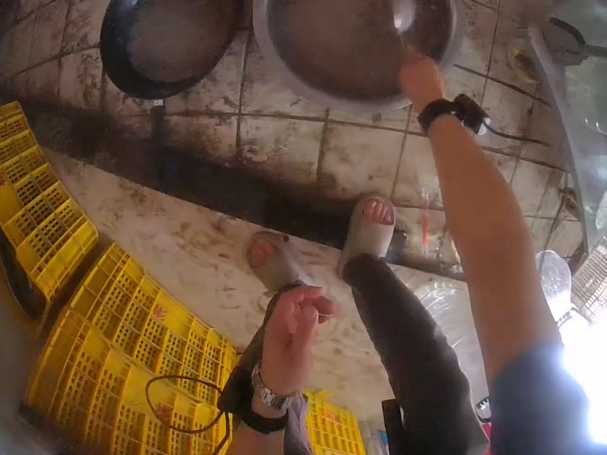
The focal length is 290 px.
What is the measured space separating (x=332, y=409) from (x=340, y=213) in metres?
1.060

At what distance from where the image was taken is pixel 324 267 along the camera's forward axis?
808 mm

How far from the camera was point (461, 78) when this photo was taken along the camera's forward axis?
588 mm

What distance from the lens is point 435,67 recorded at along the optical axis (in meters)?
0.360

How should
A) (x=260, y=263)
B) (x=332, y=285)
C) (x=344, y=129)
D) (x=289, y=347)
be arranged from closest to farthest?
(x=289, y=347), (x=344, y=129), (x=260, y=263), (x=332, y=285)

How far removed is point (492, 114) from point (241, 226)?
29.71 inches

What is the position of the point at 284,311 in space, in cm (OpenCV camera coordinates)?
(-2.5, 9.7, 32.4)

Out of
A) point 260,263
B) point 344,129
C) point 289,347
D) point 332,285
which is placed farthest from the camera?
point 332,285

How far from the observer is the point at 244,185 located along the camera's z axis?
693mm

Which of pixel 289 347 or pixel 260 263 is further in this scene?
pixel 260 263

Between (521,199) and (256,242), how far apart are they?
2.808 ft

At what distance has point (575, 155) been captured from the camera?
0.470 metres

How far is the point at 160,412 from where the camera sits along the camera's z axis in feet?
1.784

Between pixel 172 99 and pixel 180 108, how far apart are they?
31 mm

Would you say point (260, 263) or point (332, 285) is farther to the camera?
point (332, 285)

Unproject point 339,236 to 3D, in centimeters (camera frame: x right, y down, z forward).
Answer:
(9.6, 2.4, 75.8)

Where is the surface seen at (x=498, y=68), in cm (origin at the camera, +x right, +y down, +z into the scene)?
(50.9, -44.3, 55.2)

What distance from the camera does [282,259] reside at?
74.2 centimetres

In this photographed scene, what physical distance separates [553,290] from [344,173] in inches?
23.36

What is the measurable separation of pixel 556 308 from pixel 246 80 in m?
0.889

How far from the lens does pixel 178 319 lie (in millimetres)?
794

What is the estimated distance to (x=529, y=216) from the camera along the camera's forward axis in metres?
0.793

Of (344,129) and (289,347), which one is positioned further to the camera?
(344,129)
